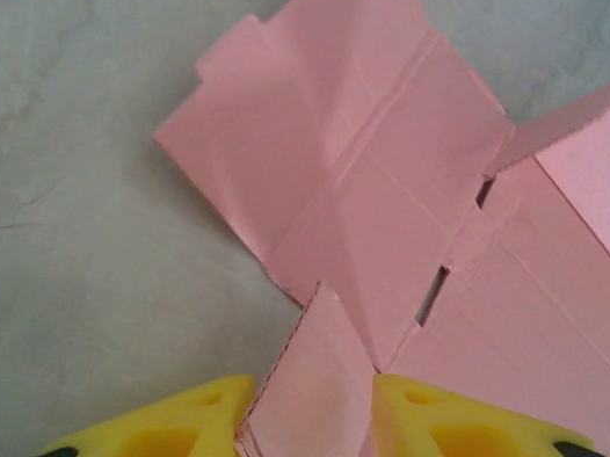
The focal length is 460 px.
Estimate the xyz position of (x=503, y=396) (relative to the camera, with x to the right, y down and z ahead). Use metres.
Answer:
(0.062, 0.052, 0.141)

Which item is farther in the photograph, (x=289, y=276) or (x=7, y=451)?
(x=289, y=276)

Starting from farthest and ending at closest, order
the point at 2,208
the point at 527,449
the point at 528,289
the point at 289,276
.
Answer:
1. the point at 528,289
2. the point at 289,276
3. the point at 2,208
4. the point at 527,449

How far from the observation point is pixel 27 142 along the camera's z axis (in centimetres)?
8.6

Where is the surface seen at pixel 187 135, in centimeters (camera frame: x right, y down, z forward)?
(-2.4, -1.9, 9.4)

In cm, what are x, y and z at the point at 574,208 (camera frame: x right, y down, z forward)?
(10.4, -0.8, 17.2)

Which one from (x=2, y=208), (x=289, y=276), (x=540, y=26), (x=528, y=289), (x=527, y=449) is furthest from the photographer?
(x=540, y=26)

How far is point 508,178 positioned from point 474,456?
0.107m

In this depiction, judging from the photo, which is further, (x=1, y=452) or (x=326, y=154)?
(x=326, y=154)

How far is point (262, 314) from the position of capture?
0.105 metres

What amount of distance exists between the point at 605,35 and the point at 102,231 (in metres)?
0.272

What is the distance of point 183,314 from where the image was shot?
0.096 m

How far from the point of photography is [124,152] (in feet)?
0.313

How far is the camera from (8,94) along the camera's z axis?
8.6 centimetres

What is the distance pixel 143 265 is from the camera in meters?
0.093

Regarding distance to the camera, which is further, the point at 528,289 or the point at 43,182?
the point at 528,289

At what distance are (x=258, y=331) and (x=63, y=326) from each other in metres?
0.040

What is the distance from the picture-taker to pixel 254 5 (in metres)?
0.120

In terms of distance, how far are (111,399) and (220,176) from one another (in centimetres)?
4.9

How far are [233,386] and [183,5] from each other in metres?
0.088

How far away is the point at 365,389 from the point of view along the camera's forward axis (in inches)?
4.43

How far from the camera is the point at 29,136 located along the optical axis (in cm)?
8.6
